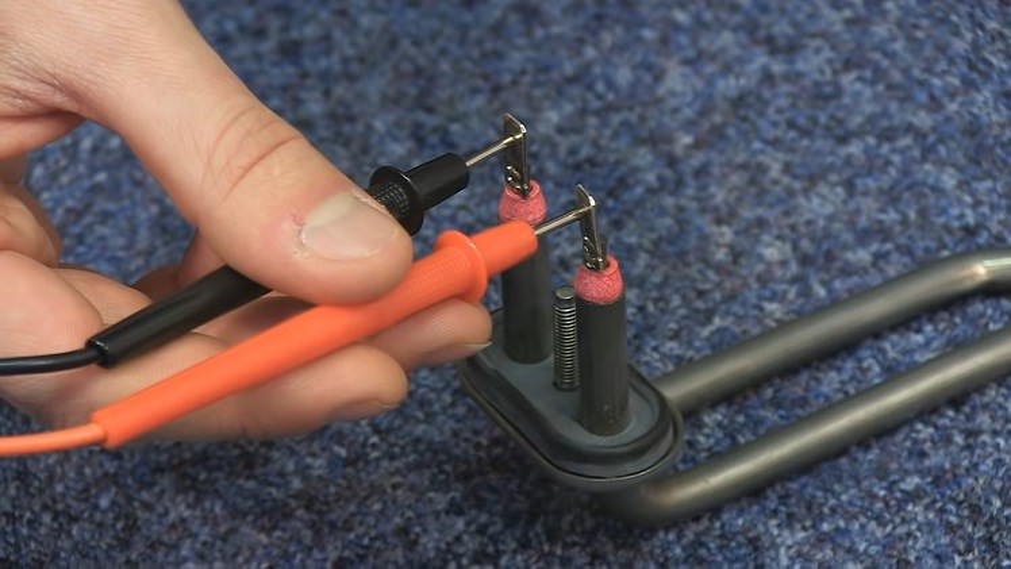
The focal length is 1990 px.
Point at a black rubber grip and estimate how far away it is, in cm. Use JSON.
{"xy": [245, 289], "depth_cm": 39.1}
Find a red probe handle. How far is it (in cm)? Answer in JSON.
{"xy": [322, 331], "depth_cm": 38.1}
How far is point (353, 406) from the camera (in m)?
0.398
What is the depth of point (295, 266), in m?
0.374
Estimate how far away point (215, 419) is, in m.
0.403
